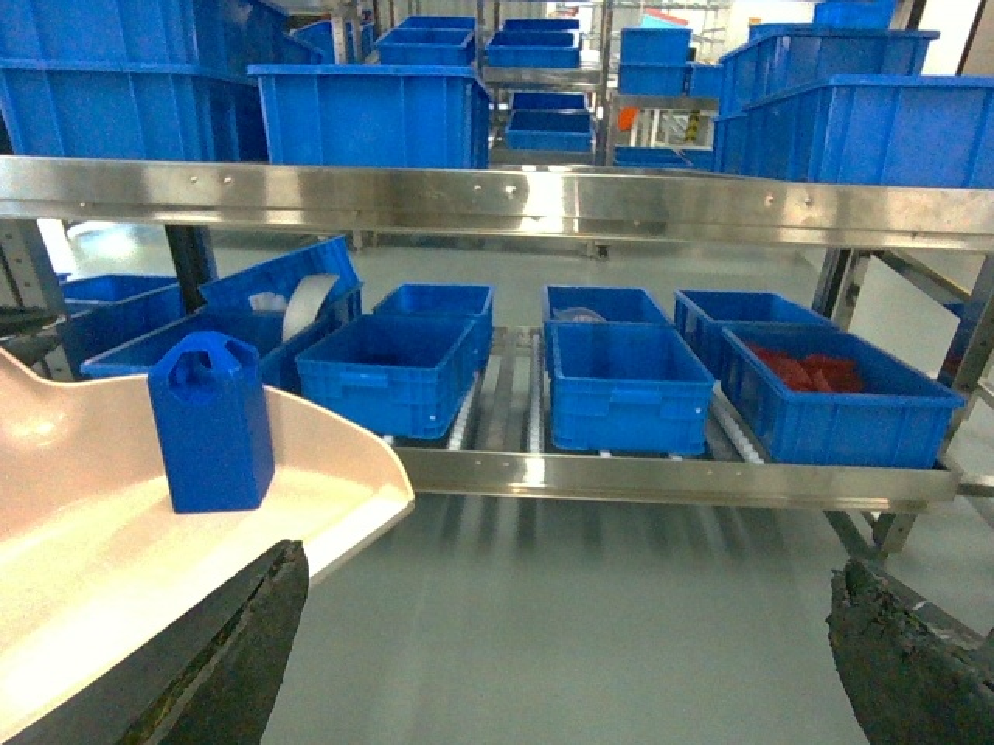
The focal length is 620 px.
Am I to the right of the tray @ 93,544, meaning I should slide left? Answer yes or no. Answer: Yes.
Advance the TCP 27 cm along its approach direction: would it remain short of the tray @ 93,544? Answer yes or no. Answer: No.
